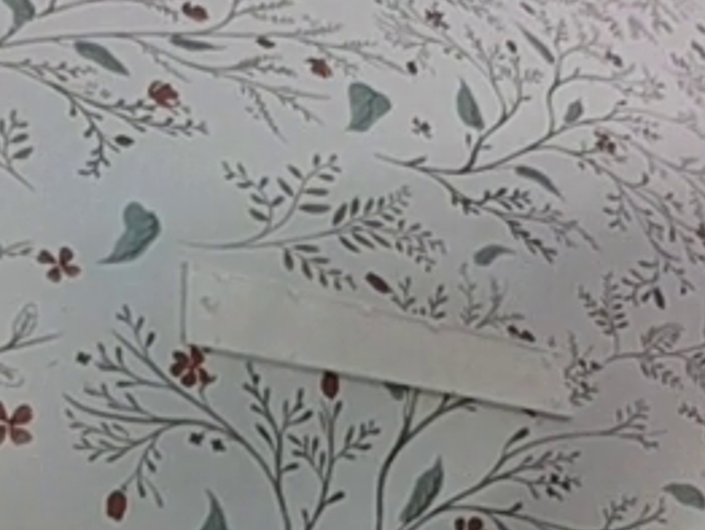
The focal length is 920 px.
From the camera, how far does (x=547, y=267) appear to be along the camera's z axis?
375 millimetres

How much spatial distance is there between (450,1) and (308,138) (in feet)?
0.52

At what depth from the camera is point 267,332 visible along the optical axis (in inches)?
11.20

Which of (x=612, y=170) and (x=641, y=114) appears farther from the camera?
(x=641, y=114)

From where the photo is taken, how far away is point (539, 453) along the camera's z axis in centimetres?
31.6

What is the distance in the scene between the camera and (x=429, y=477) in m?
0.28

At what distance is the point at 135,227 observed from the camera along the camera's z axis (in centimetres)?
28.3

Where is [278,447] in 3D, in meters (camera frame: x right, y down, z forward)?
(-0.021, 0.053, 0.263)

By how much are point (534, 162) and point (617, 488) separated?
0.16m

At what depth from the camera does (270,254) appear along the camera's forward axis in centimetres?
30.4

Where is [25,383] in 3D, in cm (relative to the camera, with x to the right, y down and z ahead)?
(-8.8, 3.1, 23.5)

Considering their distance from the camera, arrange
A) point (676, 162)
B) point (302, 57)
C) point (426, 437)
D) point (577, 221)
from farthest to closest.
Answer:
point (676, 162)
point (577, 221)
point (302, 57)
point (426, 437)

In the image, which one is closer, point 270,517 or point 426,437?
point 270,517

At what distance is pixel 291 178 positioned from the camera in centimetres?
32.9

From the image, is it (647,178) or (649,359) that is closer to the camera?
(649,359)

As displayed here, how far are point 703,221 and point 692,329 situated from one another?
0.09 meters

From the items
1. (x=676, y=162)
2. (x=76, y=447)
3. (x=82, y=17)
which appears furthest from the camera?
(x=676, y=162)

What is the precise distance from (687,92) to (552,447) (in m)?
0.32

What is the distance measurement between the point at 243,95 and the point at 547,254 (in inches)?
5.55

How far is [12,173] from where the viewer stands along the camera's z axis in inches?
10.67

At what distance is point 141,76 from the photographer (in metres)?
0.32

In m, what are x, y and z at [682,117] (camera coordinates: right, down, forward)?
(0.198, -0.092, 0.527)

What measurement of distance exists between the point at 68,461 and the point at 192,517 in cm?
3.7
